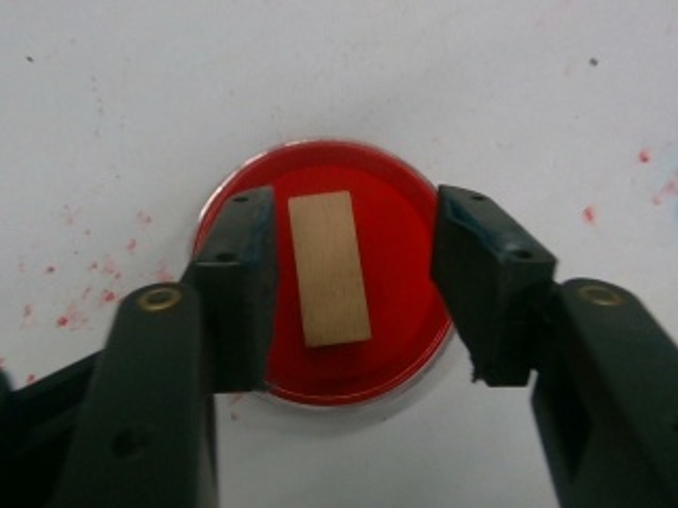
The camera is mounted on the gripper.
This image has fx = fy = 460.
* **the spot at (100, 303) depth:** 138 millimeters
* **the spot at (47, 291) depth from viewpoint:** 138 millimeters
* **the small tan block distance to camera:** 107 millimeters
